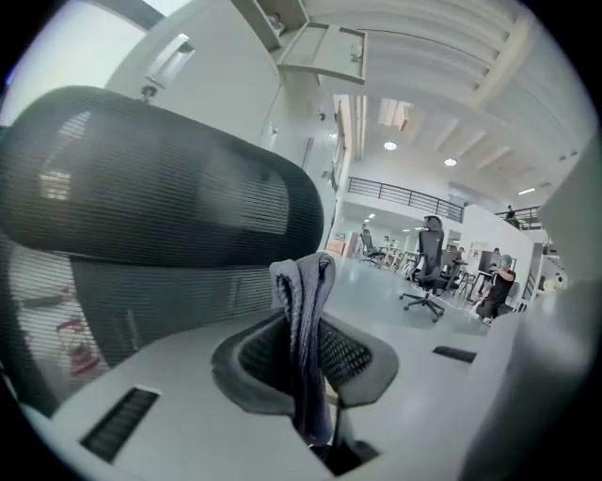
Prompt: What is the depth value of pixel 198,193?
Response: 12.5 cm

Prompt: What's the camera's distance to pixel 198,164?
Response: 12.1 cm

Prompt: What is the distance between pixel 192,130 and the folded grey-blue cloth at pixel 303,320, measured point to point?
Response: 21.1 cm

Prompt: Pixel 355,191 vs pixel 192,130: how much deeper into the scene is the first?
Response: 639.8 cm

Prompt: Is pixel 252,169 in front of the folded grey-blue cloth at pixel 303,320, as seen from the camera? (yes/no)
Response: no

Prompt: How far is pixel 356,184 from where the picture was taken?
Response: 646.0 cm

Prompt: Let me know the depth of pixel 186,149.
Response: 10.9 cm

